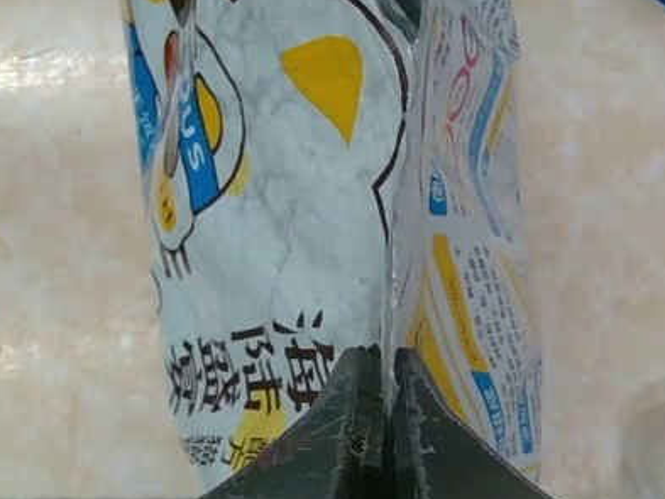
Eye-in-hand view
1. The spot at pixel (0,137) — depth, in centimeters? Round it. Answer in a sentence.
Relative to the camera, the spot at pixel (0,137) sits at a depth of 40cm.
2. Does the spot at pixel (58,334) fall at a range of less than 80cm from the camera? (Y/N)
Y
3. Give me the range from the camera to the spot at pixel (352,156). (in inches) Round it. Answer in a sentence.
Along the camera's viewing axis, the spot at pixel (352,156) is 6in out.
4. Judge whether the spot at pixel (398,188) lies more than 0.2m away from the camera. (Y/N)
N
